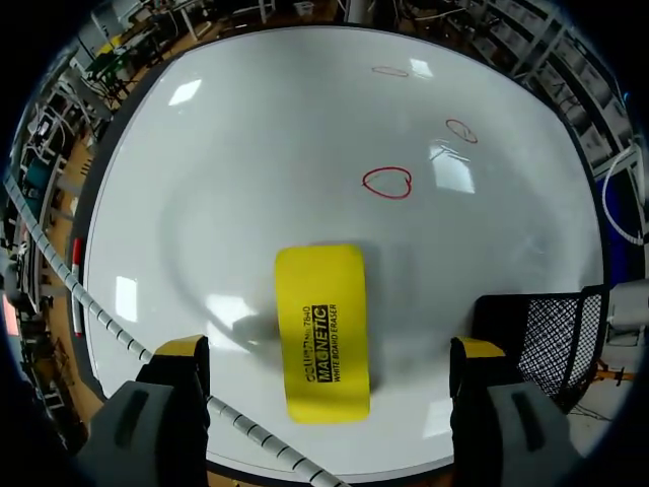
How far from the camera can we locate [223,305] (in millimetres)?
135

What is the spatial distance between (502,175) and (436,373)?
0.654 ft

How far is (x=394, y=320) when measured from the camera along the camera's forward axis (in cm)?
13.5

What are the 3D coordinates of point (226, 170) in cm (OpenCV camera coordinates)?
(-8.5, -6.3, 15.3)

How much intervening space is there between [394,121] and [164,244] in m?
0.230

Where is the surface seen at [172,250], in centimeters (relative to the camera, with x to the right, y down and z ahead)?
(-12.9, 0.2, 14.1)

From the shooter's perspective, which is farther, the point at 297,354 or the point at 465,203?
the point at 465,203

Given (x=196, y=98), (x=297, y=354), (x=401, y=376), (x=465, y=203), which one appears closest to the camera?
(x=297, y=354)

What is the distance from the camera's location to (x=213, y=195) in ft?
0.490

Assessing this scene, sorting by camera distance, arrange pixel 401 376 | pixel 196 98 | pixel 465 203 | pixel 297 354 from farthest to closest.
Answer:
pixel 196 98 > pixel 465 203 > pixel 401 376 > pixel 297 354

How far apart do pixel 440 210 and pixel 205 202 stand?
186 mm

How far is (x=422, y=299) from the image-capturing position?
138 millimetres

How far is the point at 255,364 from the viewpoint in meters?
0.128

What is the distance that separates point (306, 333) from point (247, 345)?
0.056 m

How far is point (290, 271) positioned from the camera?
0.113 m

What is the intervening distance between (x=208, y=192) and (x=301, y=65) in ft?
0.594

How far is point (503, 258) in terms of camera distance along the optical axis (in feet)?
0.470

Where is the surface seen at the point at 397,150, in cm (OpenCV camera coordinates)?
(5.5, -8.0, 15.7)

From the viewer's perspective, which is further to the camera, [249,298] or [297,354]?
[249,298]

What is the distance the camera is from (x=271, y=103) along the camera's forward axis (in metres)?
0.166

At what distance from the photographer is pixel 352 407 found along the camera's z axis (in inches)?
3.85

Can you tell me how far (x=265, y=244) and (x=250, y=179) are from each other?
0.054 m

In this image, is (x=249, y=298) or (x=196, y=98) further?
(x=196, y=98)
